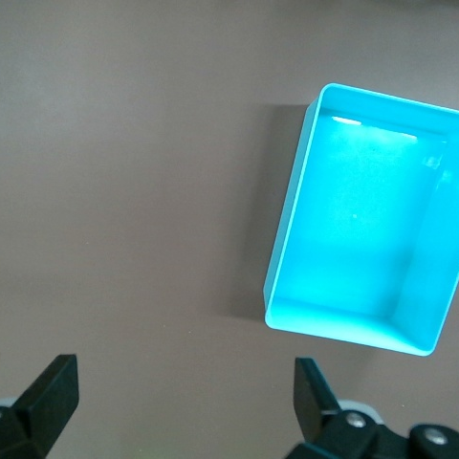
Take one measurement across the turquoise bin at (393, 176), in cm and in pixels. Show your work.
Physical span ≈ 32.3 cm
Edges: (354, 342), (412, 102)
Span in the image = sqrt((412 - 354)^2 + (342 - 102)^2) = 247 px
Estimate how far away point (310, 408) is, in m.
0.122
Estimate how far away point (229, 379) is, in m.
0.622
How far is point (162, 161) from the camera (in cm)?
55.4
